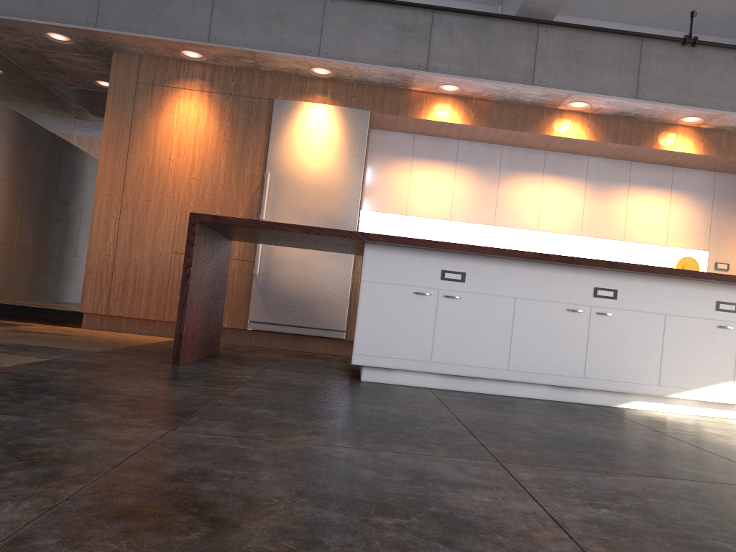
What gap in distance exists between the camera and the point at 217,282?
476cm

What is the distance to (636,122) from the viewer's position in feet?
21.4

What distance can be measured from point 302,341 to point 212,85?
2666 millimetres

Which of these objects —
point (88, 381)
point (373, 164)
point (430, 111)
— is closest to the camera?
point (88, 381)

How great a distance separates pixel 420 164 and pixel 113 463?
5.67 metres

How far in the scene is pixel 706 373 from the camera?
4.30m

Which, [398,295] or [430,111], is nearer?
[398,295]

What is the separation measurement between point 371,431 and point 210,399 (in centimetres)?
79

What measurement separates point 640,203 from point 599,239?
0.59m

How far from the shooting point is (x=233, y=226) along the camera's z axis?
4111 mm

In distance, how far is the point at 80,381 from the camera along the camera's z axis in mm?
2918

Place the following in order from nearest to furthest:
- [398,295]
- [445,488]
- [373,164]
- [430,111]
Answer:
[445,488], [398,295], [430,111], [373,164]

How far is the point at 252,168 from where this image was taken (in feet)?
20.5

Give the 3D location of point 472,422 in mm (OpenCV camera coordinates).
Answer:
(359, 615, 2942)

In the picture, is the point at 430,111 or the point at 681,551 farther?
the point at 430,111

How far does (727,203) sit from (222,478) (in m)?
7.05

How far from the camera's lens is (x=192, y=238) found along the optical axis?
399cm

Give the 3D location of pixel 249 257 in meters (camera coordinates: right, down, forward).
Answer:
(-1.42, -0.32, 6.22)

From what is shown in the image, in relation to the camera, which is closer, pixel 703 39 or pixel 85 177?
pixel 703 39

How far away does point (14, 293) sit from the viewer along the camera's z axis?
22.9 ft

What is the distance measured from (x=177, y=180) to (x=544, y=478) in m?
5.21

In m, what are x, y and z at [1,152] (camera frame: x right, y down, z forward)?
(-3.98, -1.40, 6.44)

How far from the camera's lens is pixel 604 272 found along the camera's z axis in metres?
4.28
